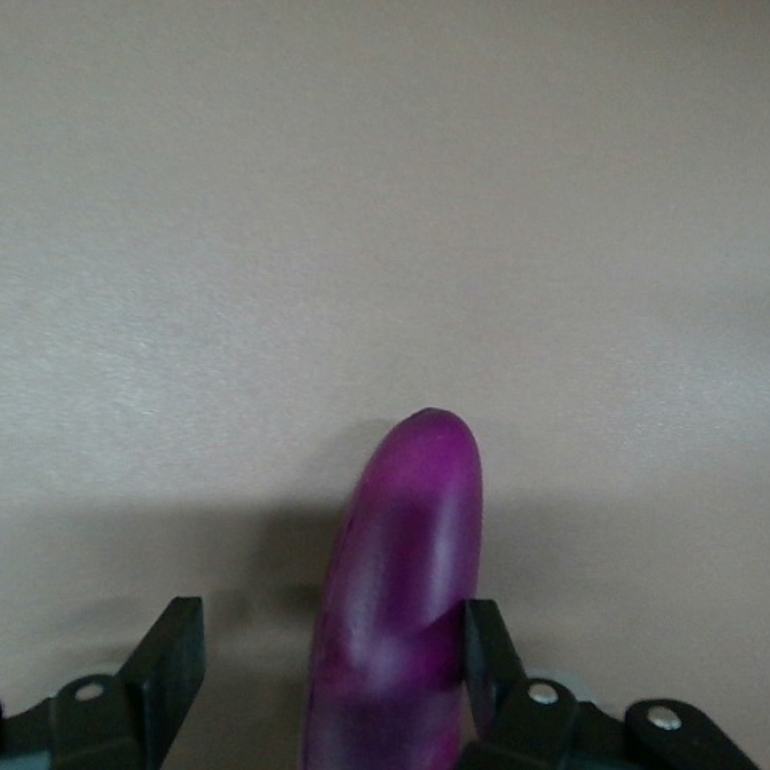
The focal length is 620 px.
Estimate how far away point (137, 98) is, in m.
0.18
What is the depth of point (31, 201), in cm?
17.3
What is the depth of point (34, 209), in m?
0.17
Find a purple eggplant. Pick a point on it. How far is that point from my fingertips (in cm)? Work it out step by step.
Where the fingertips would meet: pixel (331, 627), depth ≈ 16.4 cm
Purple eggplant: pixel (385, 664), depth ≈ 13.8 cm
Ahead = object depth − fingertip depth = 13.8 − 16.4 = -2.6 cm
Right of the fingertips ≈ 1.4 cm
Down from the fingertips ≈ -0.1 cm
Total distance = √(ahead² + right² + down²) = √((-2.6)² + 1.4² + (-0.1)²) = 3.0 cm
